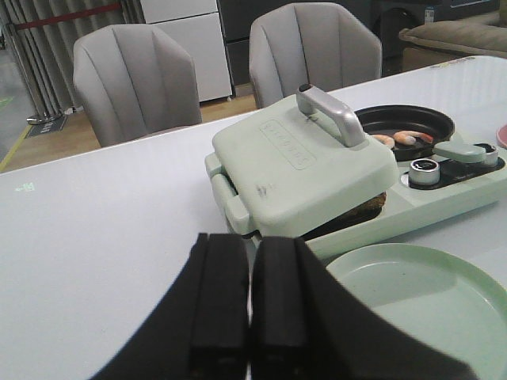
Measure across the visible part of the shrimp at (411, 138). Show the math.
Real size: about 5.4 cm
Edge pixels: (394, 138), (432, 138)
Apparent size = 432 - 394 = 38 px
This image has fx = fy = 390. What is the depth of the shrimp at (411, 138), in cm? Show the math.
Distance = focal length * real size / apparent size = 390 * 5.4 / 38 = 55.4 cm
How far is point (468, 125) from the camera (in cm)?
71.6
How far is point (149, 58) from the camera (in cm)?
165.2
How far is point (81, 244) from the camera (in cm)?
56.3
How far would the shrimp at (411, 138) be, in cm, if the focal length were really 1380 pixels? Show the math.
Distance = focal length * real size / apparent size = 1380 * 5.4 / 38 = 196.1 cm
